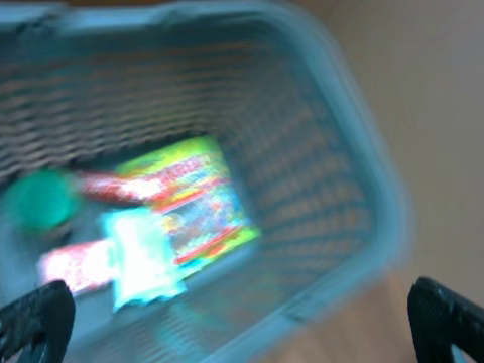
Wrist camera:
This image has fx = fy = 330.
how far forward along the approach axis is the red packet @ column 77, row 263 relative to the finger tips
25.3 centimetres.

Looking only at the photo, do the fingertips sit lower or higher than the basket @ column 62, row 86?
Lower.

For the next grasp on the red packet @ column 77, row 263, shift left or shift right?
Left.

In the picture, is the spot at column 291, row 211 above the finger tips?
Yes.

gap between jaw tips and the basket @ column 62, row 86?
30.6 centimetres.

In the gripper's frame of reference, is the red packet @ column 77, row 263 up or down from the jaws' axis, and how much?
20.1 centimetres down.

